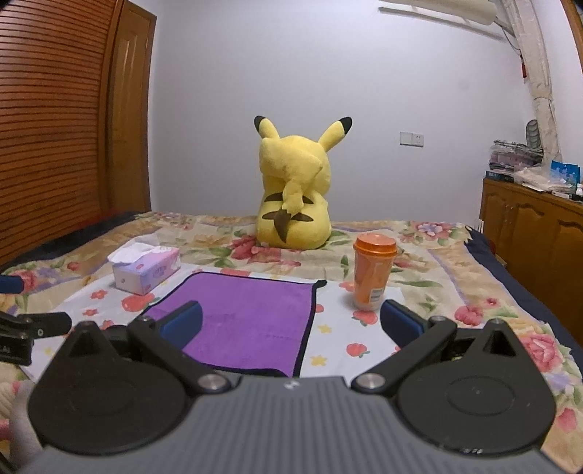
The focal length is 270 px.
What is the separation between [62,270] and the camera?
542 mm

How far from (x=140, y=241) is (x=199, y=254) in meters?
0.23

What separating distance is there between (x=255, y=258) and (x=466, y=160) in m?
1.67

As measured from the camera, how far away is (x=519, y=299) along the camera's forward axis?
0.50m

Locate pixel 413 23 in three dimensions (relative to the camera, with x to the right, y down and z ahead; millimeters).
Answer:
(861, -1546, 1325)

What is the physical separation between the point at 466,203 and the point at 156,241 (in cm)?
193.5

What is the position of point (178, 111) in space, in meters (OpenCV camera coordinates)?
(-0.878, -0.975, 1.772)

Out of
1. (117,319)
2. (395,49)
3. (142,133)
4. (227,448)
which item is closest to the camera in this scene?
(227,448)

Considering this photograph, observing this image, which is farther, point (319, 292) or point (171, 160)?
point (171, 160)

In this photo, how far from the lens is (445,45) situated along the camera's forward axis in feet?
4.38

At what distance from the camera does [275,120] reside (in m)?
1.71

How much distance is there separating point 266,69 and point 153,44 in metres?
1.10

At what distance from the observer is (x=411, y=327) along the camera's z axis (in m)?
0.10

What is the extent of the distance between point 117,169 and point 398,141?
1.96 metres

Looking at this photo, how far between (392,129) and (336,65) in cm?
58.3

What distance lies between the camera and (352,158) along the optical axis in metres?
1.72

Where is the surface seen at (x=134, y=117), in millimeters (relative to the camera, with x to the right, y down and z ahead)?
(-1211, -922, 1645)

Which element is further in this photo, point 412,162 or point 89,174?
point 412,162

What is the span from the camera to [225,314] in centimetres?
46.3

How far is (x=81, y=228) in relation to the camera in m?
0.78

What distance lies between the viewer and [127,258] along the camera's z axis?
517mm

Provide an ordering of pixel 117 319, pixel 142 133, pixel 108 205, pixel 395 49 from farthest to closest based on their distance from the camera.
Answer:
pixel 142 133
pixel 395 49
pixel 108 205
pixel 117 319
